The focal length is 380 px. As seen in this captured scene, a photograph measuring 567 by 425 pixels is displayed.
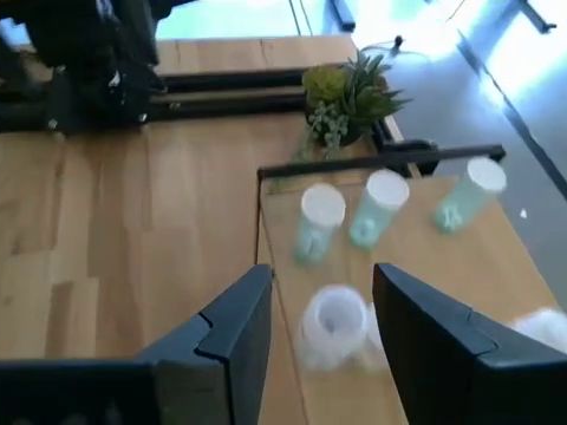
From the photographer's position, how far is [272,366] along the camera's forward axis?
1.210ft

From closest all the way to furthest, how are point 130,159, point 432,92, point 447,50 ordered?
point 130,159 < point 432,92 < point 447,50

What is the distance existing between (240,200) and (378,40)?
2.098 metres

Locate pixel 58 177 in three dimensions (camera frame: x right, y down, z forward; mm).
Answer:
(-270, -42, 462)

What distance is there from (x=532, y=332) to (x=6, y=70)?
1.027ft

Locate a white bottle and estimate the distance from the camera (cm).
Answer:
(334, 321), 17.9 cm

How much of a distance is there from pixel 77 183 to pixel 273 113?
0.898 ft

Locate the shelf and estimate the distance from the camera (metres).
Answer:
(450, 266), 0.281 metres

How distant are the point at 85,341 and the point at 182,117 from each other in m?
0.307

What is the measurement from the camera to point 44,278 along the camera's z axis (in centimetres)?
39.5

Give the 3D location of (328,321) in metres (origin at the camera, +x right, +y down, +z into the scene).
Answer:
(0.022, 0.052, 0.180)

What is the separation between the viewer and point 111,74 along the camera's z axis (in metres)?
0.470

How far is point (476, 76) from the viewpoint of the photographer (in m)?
2.118

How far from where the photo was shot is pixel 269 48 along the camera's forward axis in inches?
25.00

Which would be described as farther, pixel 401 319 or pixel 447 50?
pixel 447 50

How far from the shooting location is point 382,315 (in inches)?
3.79

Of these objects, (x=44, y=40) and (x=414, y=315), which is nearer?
(x=414, y=315)

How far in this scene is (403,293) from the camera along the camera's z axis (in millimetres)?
84

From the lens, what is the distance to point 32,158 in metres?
0.473
